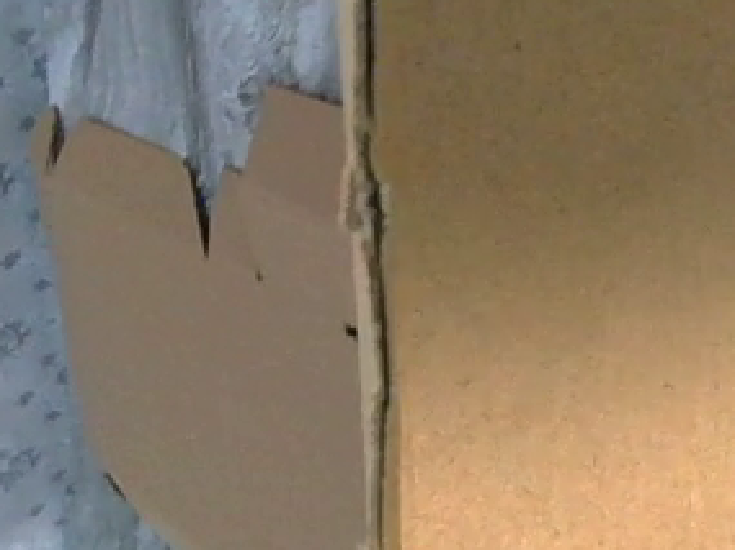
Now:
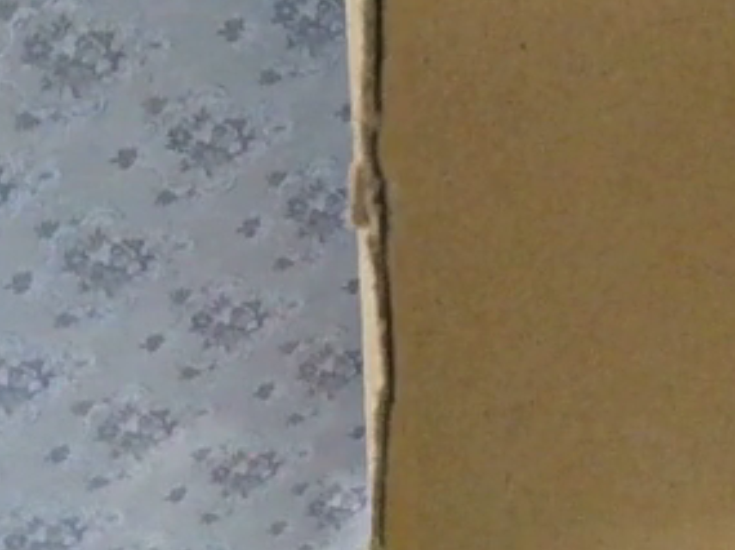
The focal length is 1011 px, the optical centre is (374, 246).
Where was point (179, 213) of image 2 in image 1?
out of view
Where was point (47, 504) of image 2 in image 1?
out of view
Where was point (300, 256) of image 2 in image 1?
out of view
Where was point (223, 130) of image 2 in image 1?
out of view
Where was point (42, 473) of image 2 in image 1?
out of view
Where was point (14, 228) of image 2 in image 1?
out of view
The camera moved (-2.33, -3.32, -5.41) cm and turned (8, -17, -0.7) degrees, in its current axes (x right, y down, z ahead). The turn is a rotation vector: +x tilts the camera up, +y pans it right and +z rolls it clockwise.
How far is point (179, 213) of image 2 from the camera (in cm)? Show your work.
Match in image 1: out of view, so can't triangulate
Estimated depth ≈ 55.7 cm
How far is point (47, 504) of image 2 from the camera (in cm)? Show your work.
Match in image 1: out of view, so can't triangulate
Estimated depth ≈ 59.8 cm
